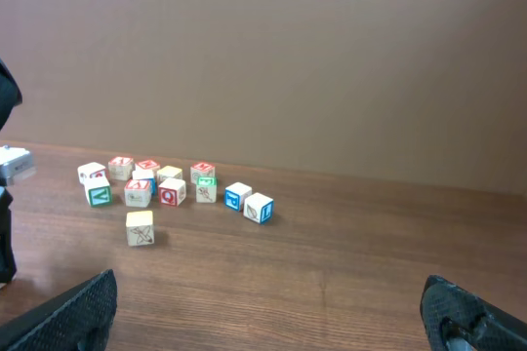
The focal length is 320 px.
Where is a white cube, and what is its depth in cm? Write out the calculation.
Position in the image: (238, 190)
Opposite edges: (230, 206), (242, 183)
Span in the image = sqrt((242 - 230)**2 + (206 - 183)**2) = 26 px
Real span ~ 4.0 cm
Distance = focal length * real span / span in the image = 320 * 4.0 / 26 = 49.2 cm
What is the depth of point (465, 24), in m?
0.52
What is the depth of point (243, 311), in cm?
31.3
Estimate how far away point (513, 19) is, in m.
0.51
